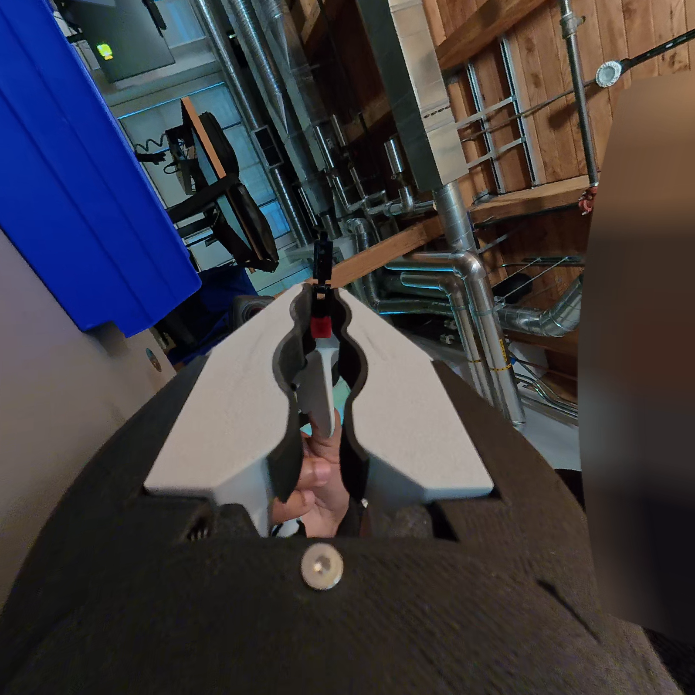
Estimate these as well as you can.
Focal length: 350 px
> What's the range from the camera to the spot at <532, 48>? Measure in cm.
around 237 centimetres
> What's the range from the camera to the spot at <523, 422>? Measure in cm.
around 305 centimetres
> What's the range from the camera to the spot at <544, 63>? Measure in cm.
around 237 centimetres
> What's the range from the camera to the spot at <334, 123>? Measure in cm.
around 406 centimetres
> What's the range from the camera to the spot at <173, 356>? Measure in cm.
around 231 centimetres
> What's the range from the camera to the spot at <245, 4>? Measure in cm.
around 419 centimetres
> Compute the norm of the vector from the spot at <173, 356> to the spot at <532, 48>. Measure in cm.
around 323 centimetres
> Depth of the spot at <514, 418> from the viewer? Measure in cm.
around 303 centimetres
